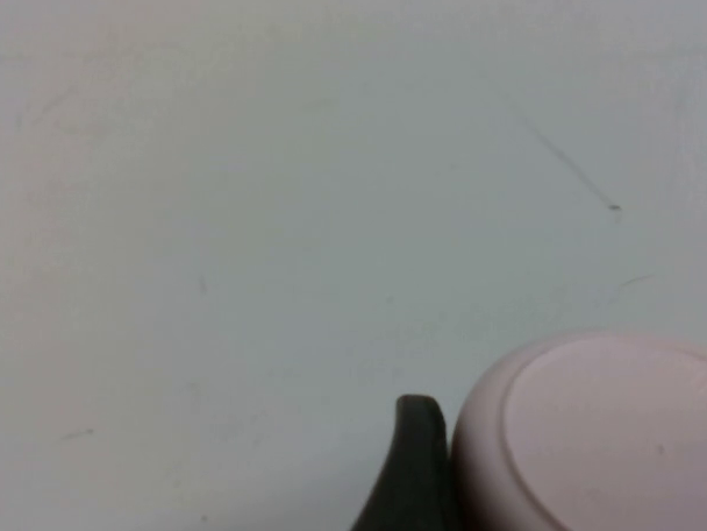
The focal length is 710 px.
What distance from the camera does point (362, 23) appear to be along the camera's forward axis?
0.308 m

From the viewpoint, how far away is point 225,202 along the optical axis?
274 millimetres

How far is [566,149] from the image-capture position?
12.62 inches

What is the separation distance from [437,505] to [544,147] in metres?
0.259

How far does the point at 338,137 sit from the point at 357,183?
0.066 ft

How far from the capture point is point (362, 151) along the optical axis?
0.965ft

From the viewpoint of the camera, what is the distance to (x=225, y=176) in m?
0.276

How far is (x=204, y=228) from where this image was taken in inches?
10.66

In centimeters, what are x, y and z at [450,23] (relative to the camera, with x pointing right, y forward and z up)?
(4.3, 31.9, 10.8)

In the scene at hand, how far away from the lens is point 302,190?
0.284 m

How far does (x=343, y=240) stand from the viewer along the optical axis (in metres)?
0.284

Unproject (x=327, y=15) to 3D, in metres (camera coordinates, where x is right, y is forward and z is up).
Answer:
(-0.011, 0.306, 0.107)

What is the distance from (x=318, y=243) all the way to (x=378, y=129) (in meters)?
0.057

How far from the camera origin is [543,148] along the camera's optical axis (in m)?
0.317

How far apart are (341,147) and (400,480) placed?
21.7 cm

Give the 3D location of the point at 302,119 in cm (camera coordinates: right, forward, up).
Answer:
(-2.1, 29.1, 6.0)
